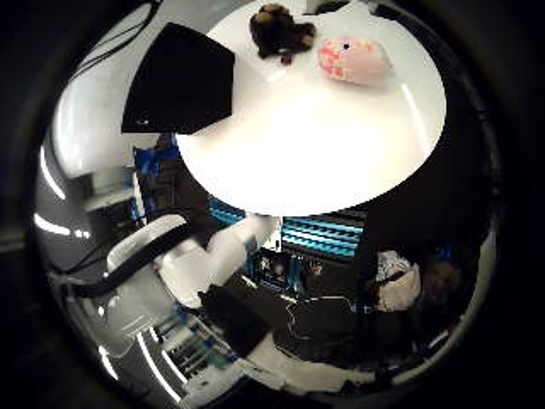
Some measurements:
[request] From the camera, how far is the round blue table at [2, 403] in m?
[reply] round blue table not visible
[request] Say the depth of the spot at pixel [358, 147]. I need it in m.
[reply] about 0.211 metres
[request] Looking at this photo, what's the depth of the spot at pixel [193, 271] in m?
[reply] about 0.175 metres
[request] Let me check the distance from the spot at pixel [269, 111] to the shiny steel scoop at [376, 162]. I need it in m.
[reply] no shiny steel scoop in view
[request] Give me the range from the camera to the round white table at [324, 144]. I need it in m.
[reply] about 0.243 metres
